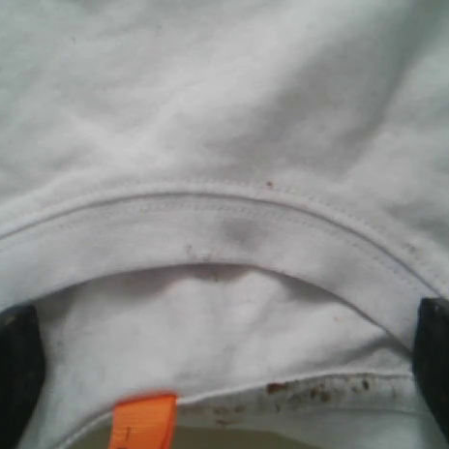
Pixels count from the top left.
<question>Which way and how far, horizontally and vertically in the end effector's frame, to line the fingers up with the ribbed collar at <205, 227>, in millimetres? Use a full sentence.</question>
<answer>Aligning the claw with the ribbed collar at <205, 227> in the gripper's frame takes 6 mm left and 25 mm up.</answer>
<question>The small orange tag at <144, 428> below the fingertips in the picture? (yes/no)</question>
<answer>Yes.</answer>
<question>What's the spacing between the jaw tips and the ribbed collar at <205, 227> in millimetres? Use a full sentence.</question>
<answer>The distance from the fingertips to the ribbed collar at <205, 227> is 28 mm.</answer>
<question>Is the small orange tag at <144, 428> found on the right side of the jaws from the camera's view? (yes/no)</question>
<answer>No</answer>
